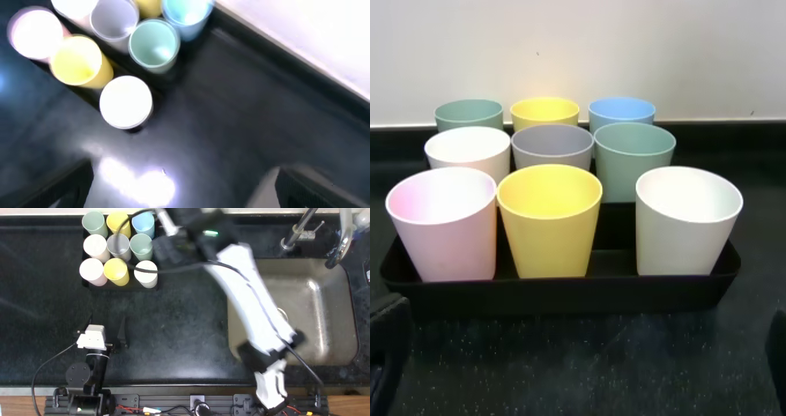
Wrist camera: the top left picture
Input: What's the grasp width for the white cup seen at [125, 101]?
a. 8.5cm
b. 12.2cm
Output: a
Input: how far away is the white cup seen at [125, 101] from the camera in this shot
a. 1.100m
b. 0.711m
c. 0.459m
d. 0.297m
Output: d
